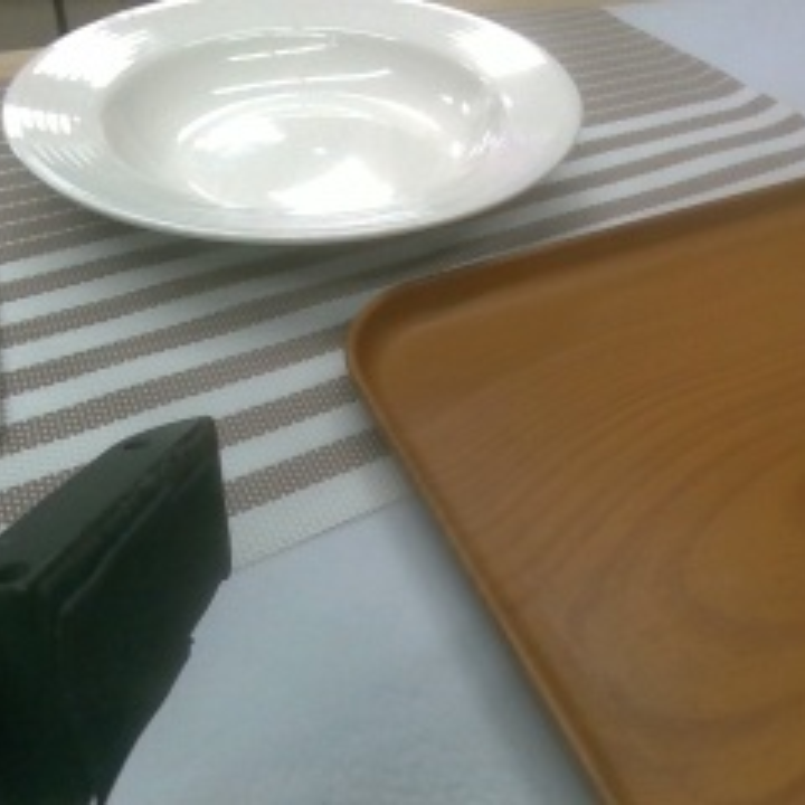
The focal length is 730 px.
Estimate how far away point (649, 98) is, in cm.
37.0
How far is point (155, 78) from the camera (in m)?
0.299
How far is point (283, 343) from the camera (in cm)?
22.8
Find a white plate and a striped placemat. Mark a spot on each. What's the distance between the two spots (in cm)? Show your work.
White plate: at (273, 122), depth: about 31.1 cm
Striped placemat: at (166, 327), depth: about 22.9 cm
Gap in the image plane: about 9.7 cm
Depth gap = 31.1 - 22.9 = 8.2 cm
Straight-line distance = sqrt(gap in the image plane^2 + depth gap^2) = sqrt(9.7^2 + 8.2^2) = 12.7 cm
